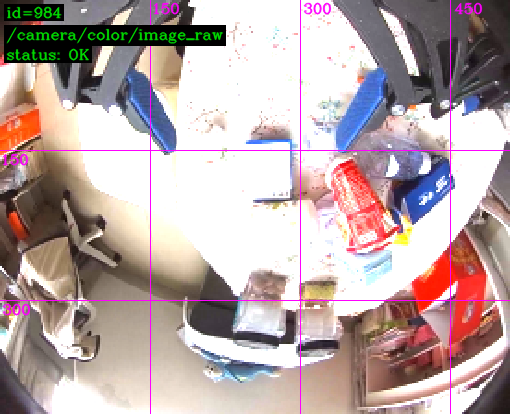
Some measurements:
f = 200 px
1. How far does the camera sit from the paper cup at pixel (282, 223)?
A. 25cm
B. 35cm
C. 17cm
A. 25cm
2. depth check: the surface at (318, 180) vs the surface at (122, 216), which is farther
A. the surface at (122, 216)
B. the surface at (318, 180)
A. the surface at (122, 216)
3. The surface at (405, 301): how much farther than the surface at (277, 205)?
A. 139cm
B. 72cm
B. 72cm
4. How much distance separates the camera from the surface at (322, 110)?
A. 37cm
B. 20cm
B. 20cm
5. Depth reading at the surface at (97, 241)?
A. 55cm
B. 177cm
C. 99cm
C. 99cm
